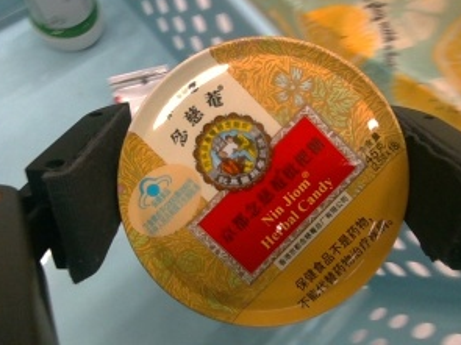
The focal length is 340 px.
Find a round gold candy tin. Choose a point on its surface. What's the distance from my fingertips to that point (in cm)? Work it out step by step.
Where the fingertips would meet: pixel (249, 143), depth ≈ 10.8 cm
Round gold candy tin: pixel (263, 181), depth ≈ 7.5 cm
Ahead = object depth − fingertip depth = 7.5 − 10.8 = -3.3 cm
Right of the fingertips ≈ 0.2 cm
Down from the fingertips ≈ 1.0 cm
Straight-line distance = √(ahead² + right² + down²) = √((-3.3)² + 0.2² + 1.0²) = 3.5 cm
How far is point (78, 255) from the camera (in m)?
0.072
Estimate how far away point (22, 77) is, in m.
0.196
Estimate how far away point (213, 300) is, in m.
0.079
